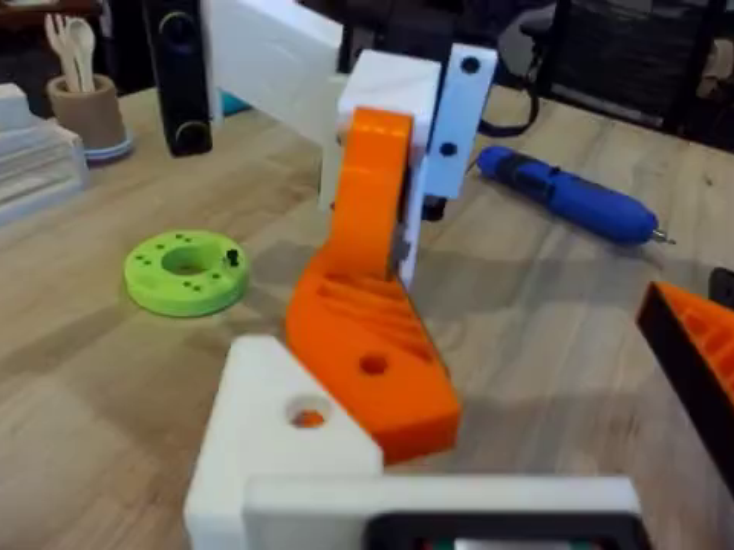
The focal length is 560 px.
Query: Is the spot at (323, 223) less than 200 mm away from where the picture was taken?
Result: No
Query: In three-dimensional space, how far apart are the spot at (326, 124) and the spot at (730, 135)?
Result: The real-world distance between the spot at (326, 124) and the spot at (730, 135) is approximately 1806 mm.
Query: Seen from the camera, which is farther off, the spot at (113, 205) or the spot at (23, 483)?
Result: Of the spot at (113, 205) and the spot at (23, 483), the more remote from the camera is the spot at (113, 205).
Query: When you look at this photo, can you tell me which of the two, the spot at (730, 135) or the spot at (338, 252), is positioned farther away from the camera that took it?
Result: As for the spot at (730, 135) and the spot at (338, 252), the farther away is the spot at (730, 135).
